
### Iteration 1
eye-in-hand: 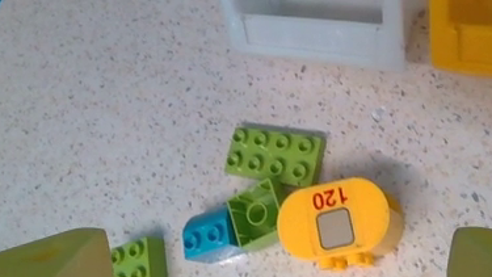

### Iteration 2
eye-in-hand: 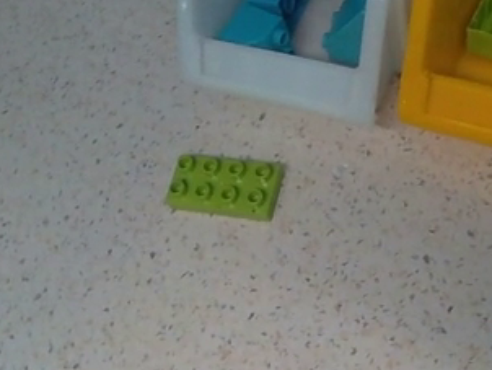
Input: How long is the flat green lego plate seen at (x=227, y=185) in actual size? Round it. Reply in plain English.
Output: The actual length of the flat green lego plate seen at (x=227, y=185) is close to 6 cm.
